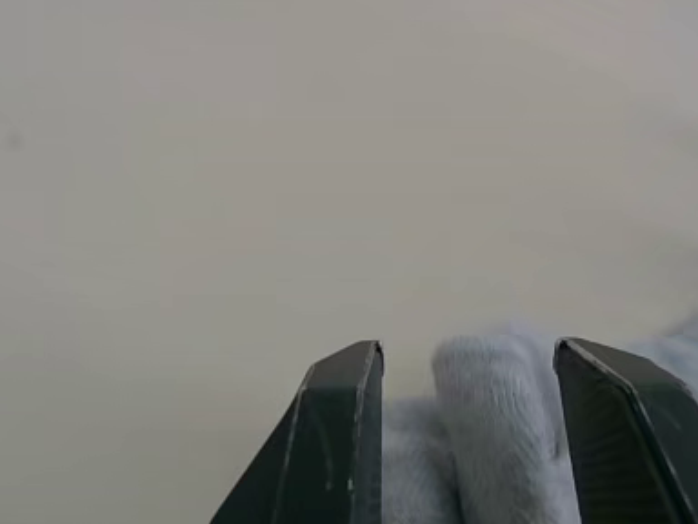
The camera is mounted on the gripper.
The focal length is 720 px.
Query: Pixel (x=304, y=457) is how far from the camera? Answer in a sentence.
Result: That's 6.9 cm.
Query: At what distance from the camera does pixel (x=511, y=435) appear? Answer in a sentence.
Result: Pixel (x=511, y=435) sits about 11.0 cm away.
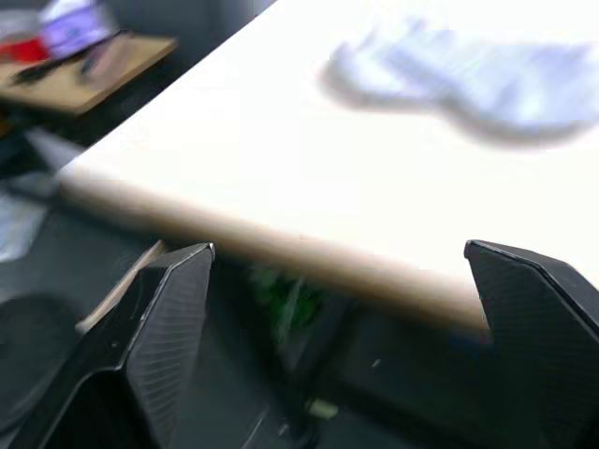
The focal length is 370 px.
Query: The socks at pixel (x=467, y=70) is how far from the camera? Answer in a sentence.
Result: That's 26.1 cm.
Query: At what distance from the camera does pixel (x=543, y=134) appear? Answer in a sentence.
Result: Pixel (x=543, y=134) sits about 20.5 cm away.
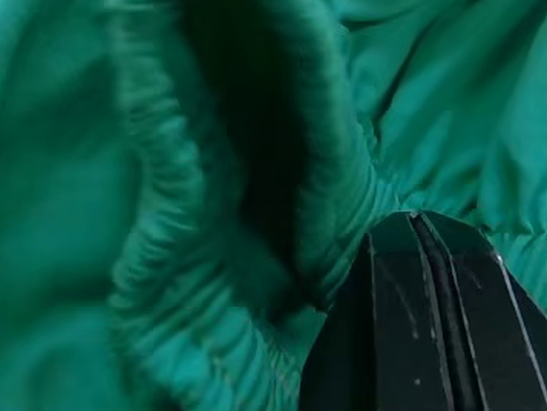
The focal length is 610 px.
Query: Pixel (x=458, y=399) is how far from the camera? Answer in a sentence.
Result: That's 5.9 cm.
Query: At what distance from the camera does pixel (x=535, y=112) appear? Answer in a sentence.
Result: Pixel (x=535, y=112) sits about 10.0 cm away.
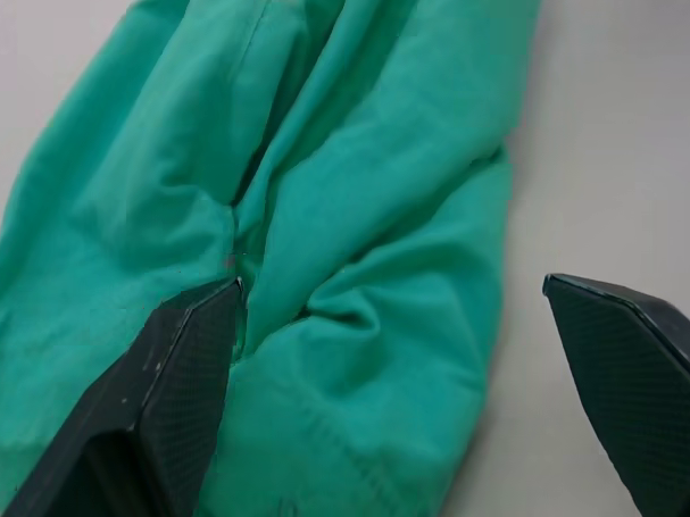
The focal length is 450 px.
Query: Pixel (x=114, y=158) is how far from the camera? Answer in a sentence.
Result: That's 13.5 cm.
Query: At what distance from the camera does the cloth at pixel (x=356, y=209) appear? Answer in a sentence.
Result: The cloth at pixel (x=356, y=209) sits about 11.1 cm away.
